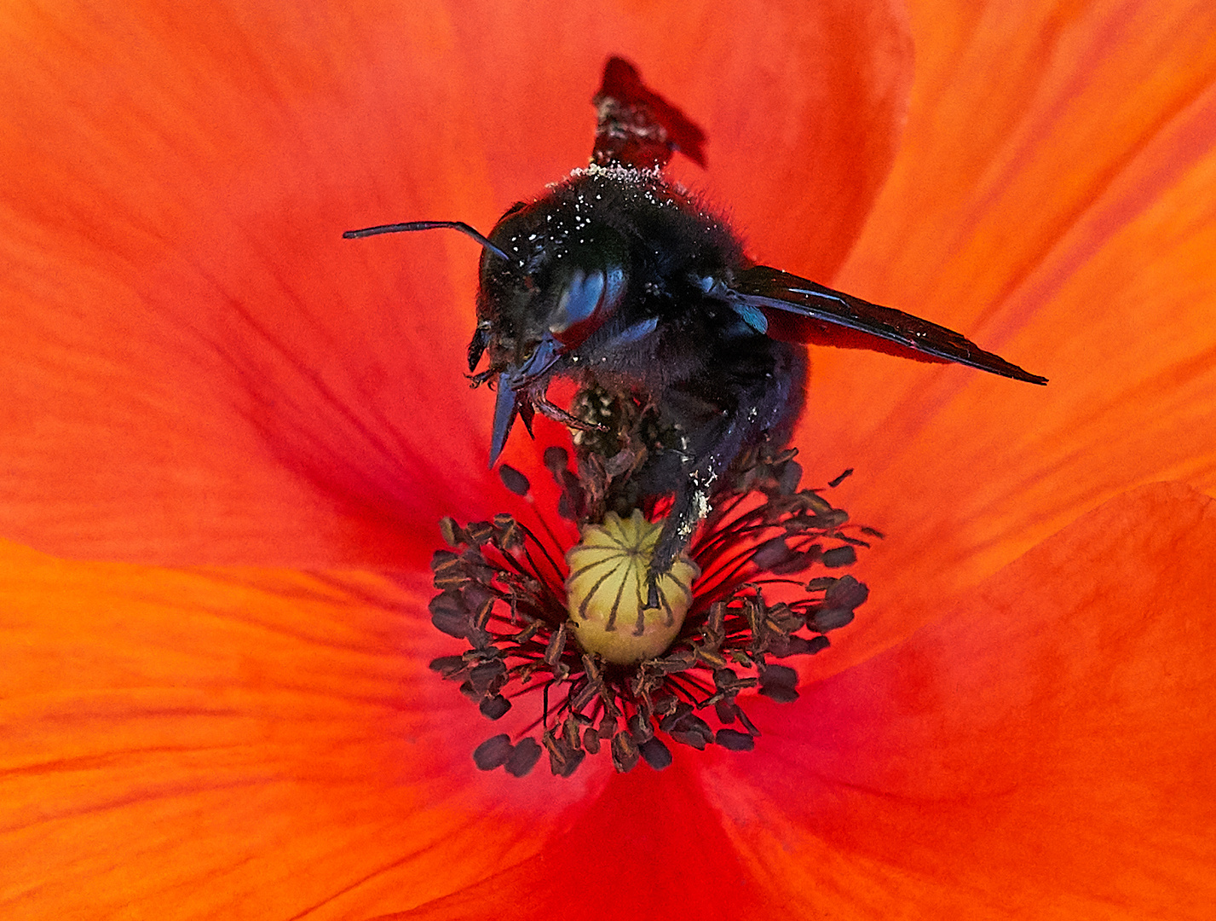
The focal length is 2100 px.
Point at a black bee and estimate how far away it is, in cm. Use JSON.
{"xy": [660, 310], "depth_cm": 11.3}
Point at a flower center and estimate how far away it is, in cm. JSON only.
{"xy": [606, 624], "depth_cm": 13.0}
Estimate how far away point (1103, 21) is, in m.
0.14
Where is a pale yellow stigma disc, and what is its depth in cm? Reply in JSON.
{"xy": [624, 590], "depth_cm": 12.9}
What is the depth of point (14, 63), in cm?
12.4
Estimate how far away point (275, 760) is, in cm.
12.8
